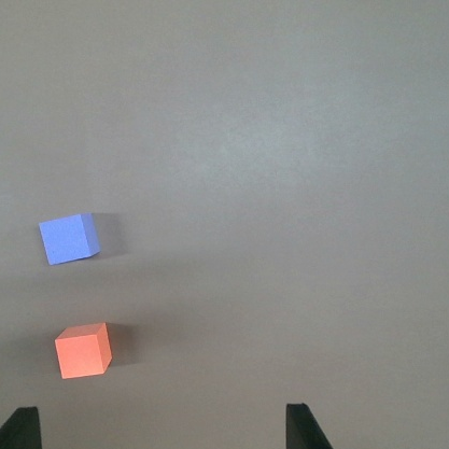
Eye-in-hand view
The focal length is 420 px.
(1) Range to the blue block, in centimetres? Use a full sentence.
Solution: The distance between the lens and the blue block is 57.0 cm.
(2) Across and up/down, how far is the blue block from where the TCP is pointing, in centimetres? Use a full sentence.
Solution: The horizontal and vertical correction to target the blue block is 15.0 cm to the left and 4.3 cm up.
